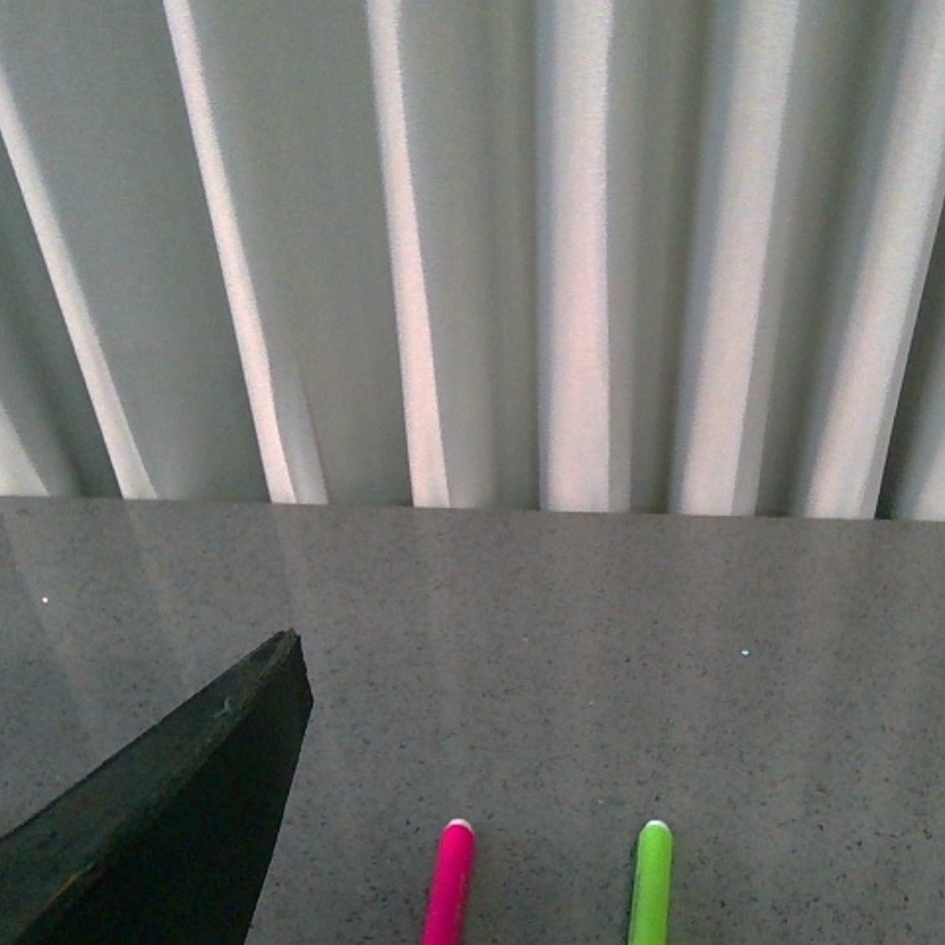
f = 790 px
Input: Always grabbing the rightmost remaining item in view, which of the pink pen near (447, 894) or the green marker near (650, 906) gets picked second?
Output: the pink pen
Input: Were this image turned on its side counterclockwise, would the green marker near (650, 906) be shown below or above the pink pen near (447, 894)?
Output: above
